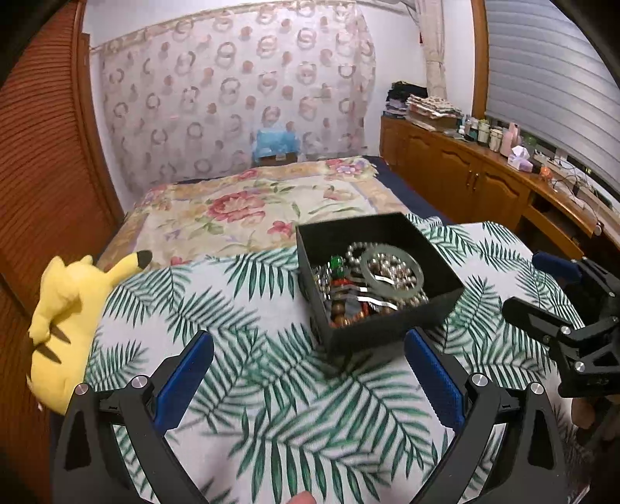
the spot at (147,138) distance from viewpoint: 141.8 centimetres.
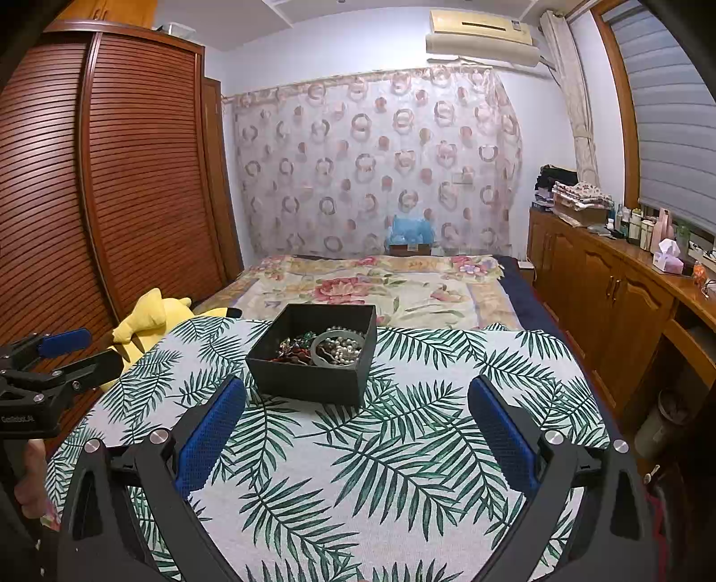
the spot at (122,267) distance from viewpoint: 75.3 centimetres.
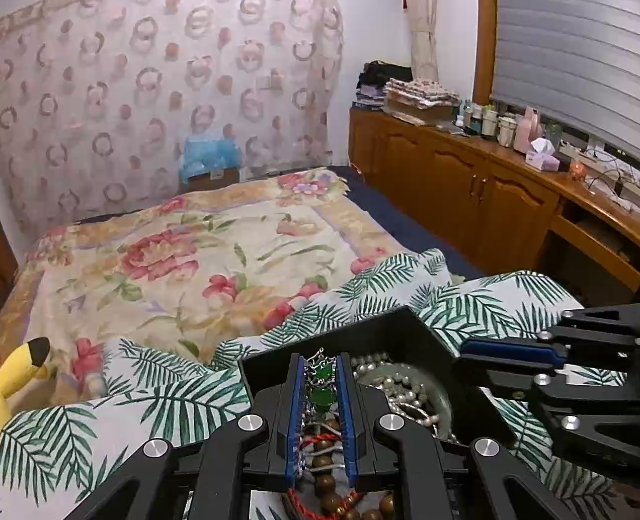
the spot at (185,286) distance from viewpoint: 74.8 centimetres.
